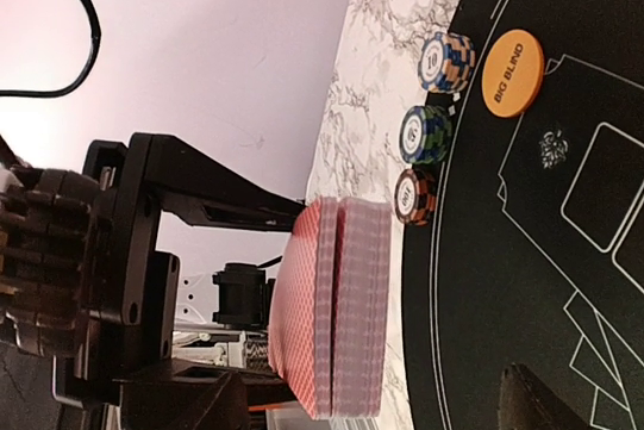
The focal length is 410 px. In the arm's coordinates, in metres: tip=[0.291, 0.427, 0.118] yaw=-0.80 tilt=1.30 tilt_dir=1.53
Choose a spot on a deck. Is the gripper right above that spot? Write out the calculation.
Deck: at (339, 309)
Going straight down, the gripper lands at: (621, 348)
Error right in the picture ~ -0.007 m
Error up in the picture ~ 0.022 m
Picture right, in the arm's axes = (cos(yaw), sin(yaw)) = (cos(-0.80), sin(-0.80)) = (0.697, -0.717)
Picture up, in the arm's axes = (-sin(yaw), cos(yaw)) = (0.717, 0.697)
Move = error right * picture right + error up * picture up = -0.007 * (0.697, -0.717) + 0.022 * (0.717, 0.697) = (0.011, 0.020) m
Goal = tip + move = (0.291, 0.427) + (0.011, 0.020) = (0.302, 0.447) m
Distance to move = sqrt(0.011**2 + 0.020**2) = 0.023 m
Lined up (within 0.02 m)? 0.023 >= 0.02, so no
